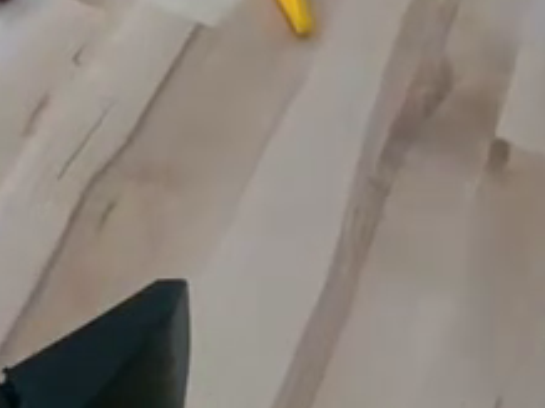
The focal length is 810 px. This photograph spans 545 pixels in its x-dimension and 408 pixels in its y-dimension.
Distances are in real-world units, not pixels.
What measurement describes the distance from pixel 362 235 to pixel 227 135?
0.071 m

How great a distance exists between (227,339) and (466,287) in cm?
9.7

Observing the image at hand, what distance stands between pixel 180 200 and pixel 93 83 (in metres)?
0.069

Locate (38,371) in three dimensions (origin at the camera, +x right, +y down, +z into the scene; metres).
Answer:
(-0.022, 0.016, 0.078)

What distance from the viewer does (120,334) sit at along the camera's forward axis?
3.43 inches

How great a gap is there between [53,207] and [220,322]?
0.080 meters

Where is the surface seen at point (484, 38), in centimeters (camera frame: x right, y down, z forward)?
(10.4, -8.1, 38.9)

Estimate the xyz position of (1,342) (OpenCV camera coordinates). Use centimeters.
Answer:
(-9.5, 4.8, 28.8)

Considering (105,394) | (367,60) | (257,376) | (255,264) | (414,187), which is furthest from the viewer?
(367,60)

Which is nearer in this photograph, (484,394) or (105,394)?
(105,394)

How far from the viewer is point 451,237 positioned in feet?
1.082

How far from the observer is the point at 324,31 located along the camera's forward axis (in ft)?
1.243

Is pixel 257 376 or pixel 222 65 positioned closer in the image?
pixel 257 376

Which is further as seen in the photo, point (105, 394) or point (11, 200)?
point (11, 200)

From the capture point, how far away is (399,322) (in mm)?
309

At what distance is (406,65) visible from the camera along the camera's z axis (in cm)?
37.4

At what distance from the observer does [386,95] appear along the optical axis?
364mm

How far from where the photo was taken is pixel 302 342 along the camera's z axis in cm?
30.1

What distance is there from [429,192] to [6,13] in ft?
0.668

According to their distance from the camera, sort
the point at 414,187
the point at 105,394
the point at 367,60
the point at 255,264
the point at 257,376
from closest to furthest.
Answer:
the point at 105,394 → the point at 257,376 → the point at 255,264 → the point at 414,187 → the point at 367,60

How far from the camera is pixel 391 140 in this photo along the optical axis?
351 mm

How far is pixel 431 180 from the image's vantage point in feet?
1.126
